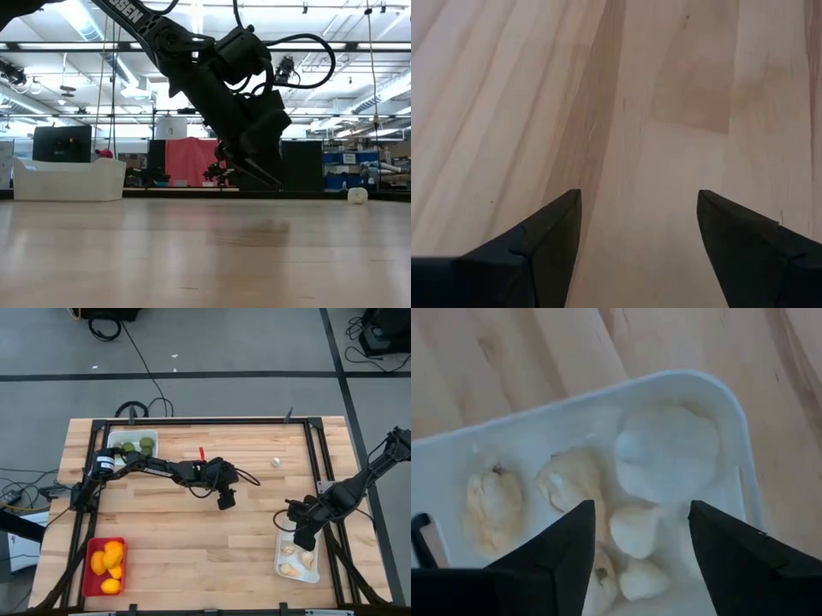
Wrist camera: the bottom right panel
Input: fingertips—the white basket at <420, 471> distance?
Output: The white basket at <420, 471> is 14.9 centimeters away.
